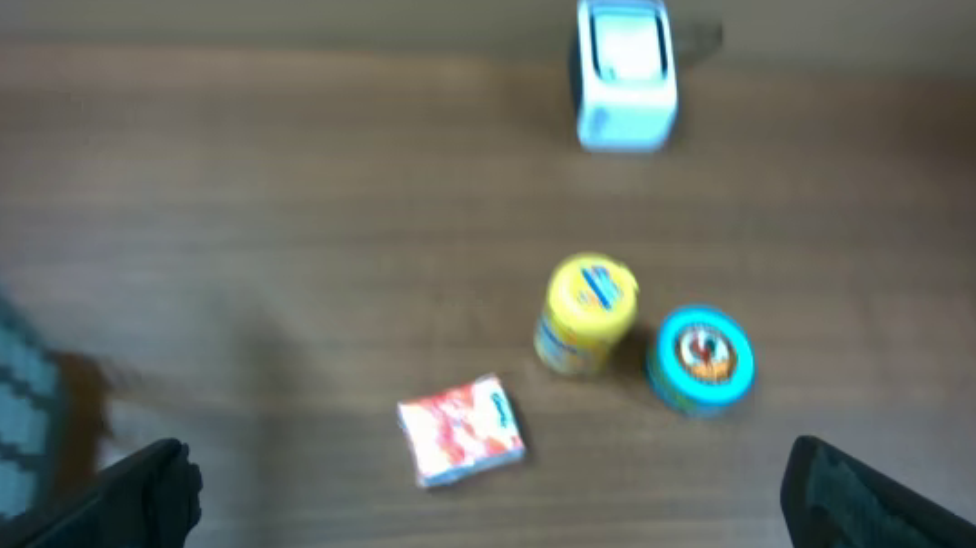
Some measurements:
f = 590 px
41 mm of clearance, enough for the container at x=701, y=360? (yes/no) no
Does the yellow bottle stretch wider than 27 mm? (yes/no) yes
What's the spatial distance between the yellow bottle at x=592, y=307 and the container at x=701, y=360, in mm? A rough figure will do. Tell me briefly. Just about 112 mm.
